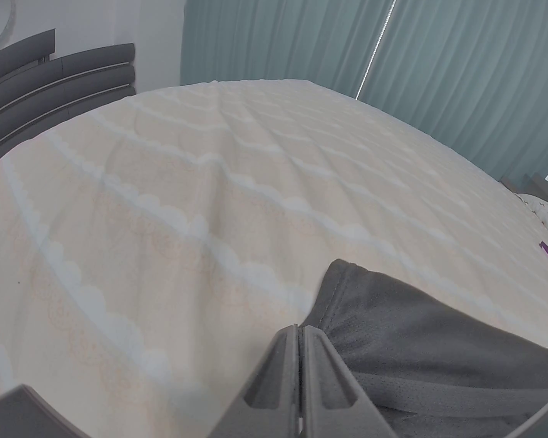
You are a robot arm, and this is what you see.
Q: Give me the depth of the spot at pixel (382, 105).
A: 113.4 cm
Q: Compare the depth of the spot at pixel (191, 198) and the spot at pixel (295, 275). Which is farther?
A: the spot at pixel (191, 198)
Q: What is the distance between the camera and the spot at pixel (448, 134)?
A: 101.4 cm
Q: Compute the norm of the vector from the spot at pixel (382, 105) to the spot at pixel (191, 198).
A: 147.5 cm
